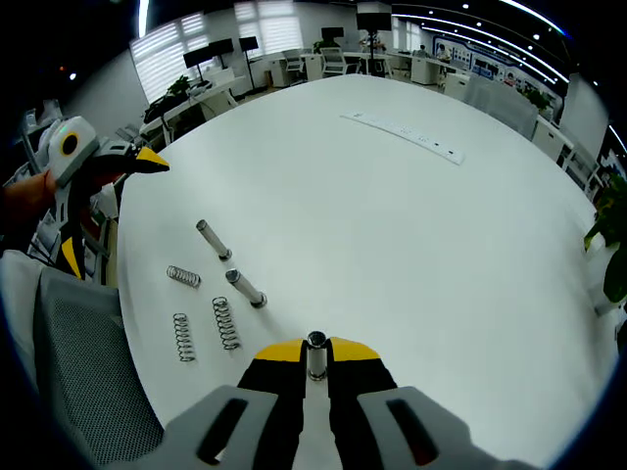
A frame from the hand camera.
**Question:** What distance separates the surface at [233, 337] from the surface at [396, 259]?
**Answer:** 0.18 metres.

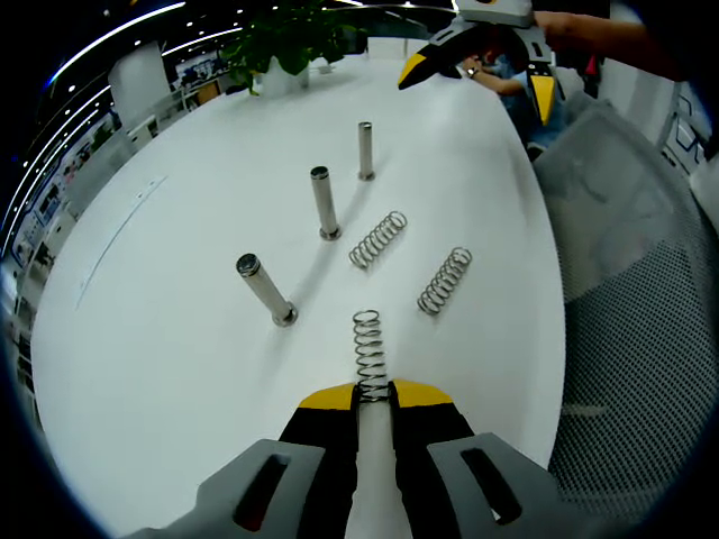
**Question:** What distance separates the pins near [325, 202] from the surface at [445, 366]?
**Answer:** 0.13 metres.

